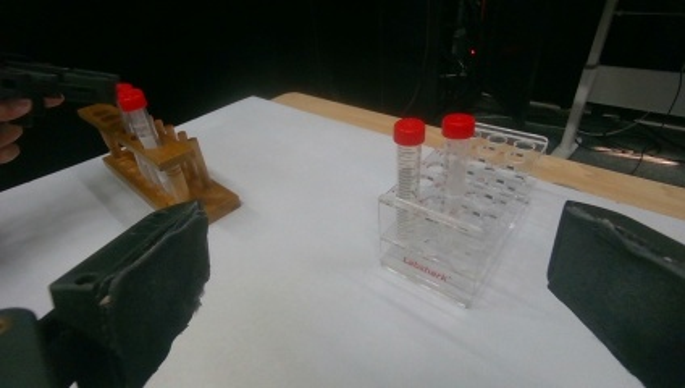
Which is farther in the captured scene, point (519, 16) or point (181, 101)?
point (519, 16)

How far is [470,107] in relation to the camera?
203.2cm

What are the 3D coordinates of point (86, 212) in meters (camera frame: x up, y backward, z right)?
(-0.022, -0.404, -0.296)

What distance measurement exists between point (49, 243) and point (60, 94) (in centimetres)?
16.0

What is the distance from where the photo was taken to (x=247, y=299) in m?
0.284

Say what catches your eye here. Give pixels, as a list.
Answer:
- clear plastic rack (461,235)

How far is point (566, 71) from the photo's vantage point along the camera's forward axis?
1.861 m

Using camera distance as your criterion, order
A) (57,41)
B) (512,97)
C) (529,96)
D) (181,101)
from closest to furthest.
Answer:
(57,41) → (181,101) → (529,96) → (512,97)

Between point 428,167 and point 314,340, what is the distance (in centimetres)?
16.5

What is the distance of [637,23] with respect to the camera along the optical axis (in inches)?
57.82

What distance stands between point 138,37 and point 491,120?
1685mm

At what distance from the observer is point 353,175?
0.424m

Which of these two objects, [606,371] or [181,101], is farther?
[181,101]

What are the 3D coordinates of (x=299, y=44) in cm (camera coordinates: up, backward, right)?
(67.2, -158.2, -19.1)

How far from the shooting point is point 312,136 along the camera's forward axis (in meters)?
0.521

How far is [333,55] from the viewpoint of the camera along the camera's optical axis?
1.671 m

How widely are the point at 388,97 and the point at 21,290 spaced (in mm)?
1533

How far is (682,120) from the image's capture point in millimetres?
1628
